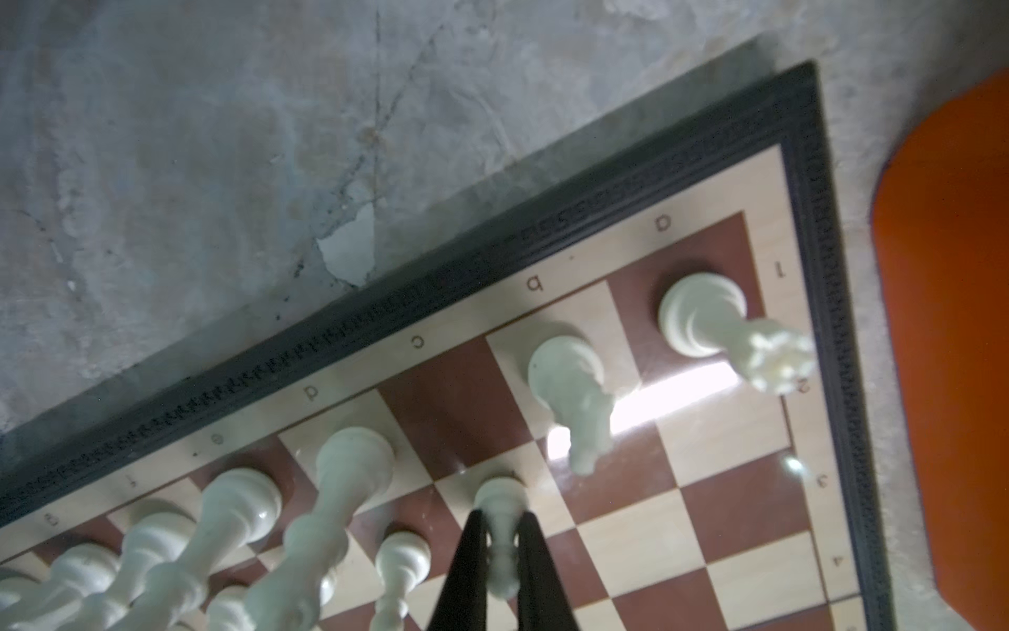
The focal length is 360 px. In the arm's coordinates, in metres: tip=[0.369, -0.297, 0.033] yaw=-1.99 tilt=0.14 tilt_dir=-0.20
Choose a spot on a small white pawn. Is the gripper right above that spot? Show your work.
Small white pawn: pixel (502, 500)
Where the gripper would land: (495, 505)
Gap right in the picture ≈ 0.003 m
Gap up in the picture ≈ 0.007 m
Picture right, in the arm's axes = (cos(yaw), sin(yaw)) = (cos(-1.99), sin(-1.99)) = (-0.407, -0.913)
Picture up, in the arm's axes = (-sin(yaw), cos(yaw)) = (0.913, -0.407)
Move = gap right * picture right + gap up * picture up = 0.003 * (-0.407, -0.913) + 0.007 * (0.913, -0.407) = (0.005, -0.006) m
New position = tip + move = (0.369, -0.297) + (0.005, -0.006) = (0.374, -0.303) m
Length of the move = sqrt(0.005^2 + (-0.006)^2) = 0.008 m
Lined up (within 0.02 m)? 0.008 < 0.02, so yes
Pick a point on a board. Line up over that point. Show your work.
Board: pixel (720, 527)
Where the gripper would land: (495, 505)
Gap right in the picture ≈ 0.067 m
Gap up in the picture ≈ -0.007 m
Picture right, in the arm's axes = (cos(yaw), sin(yaw)) = (cos(-1.99), sin(-1.99)) = (-0.407, -0.913)
Picture up, in the arm's axes = (-sin(yaw), cos(yaw)) = (0.913, -0.407)
Move = gap right * picture right + gap up * picture up = 0.067 * (-0.407, -0.913) + (-0.007) * (0.913, -0.407) = (-0.034, -0.058) m
New position = tip + move = (0.369, -0.297) + (-0.034, -0.058) = (0.335, -0.355) m
Length of the move = sqrt((-0.034)^2 + (-0.058)^2) = 0.067 m
Lined up before moving (within 0.02 m)? 0.067 >= 0.02, so no
